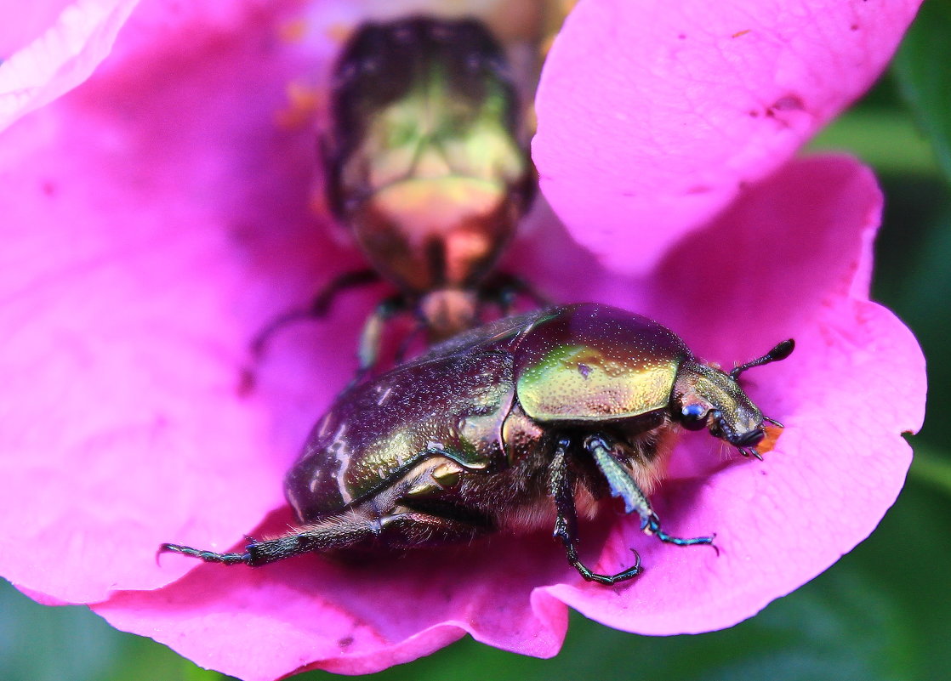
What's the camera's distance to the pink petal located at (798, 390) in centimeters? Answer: approx. 6.1cm
